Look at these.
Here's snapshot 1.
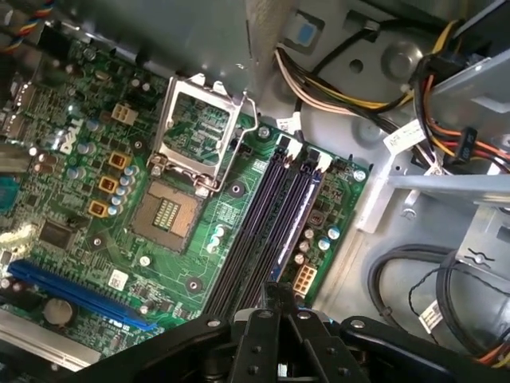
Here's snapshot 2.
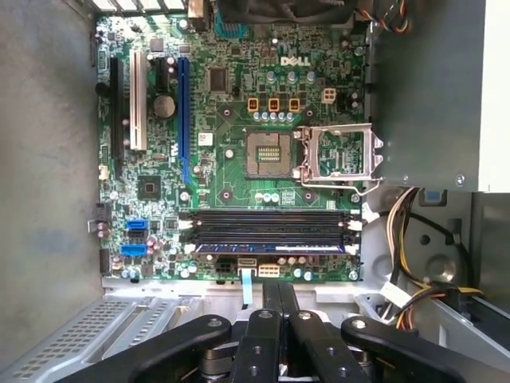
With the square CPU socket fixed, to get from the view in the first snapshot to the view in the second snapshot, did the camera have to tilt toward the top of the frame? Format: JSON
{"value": "no"}

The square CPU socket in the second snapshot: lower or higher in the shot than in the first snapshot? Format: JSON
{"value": "higher"}

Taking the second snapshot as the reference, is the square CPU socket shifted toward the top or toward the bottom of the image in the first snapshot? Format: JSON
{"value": "toward the bottom"}

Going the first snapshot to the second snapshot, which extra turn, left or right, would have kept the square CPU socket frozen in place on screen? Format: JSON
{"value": "right"}

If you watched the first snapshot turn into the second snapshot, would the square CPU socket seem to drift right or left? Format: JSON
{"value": "right"}

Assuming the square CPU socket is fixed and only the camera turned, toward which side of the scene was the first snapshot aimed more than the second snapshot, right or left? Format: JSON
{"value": "right"}

